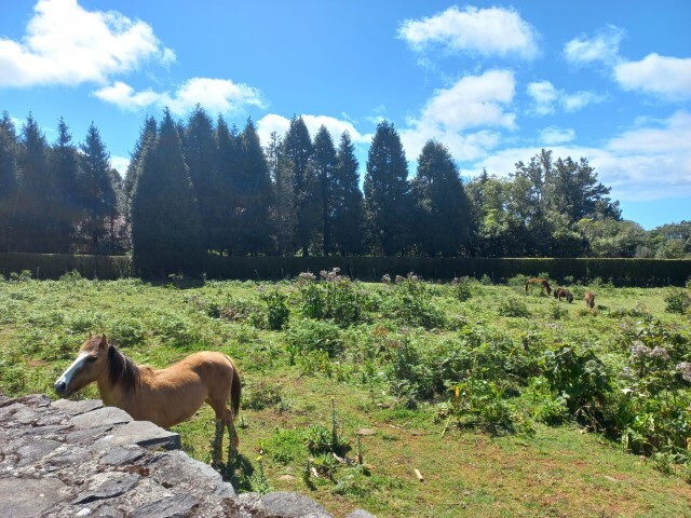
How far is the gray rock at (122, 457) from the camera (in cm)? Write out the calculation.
Edge pixels: (99, 459), (145, 452)
Actual size ≈ 31.0 cm
Apparent size = sqrt((145 - 99)^2 + (459 - 452)^2) = 47 px
Focal length ≈ 440 px
Distance = focal length * actual size / apparent size = 440 * 31.0 / 47 = 290.2 cm
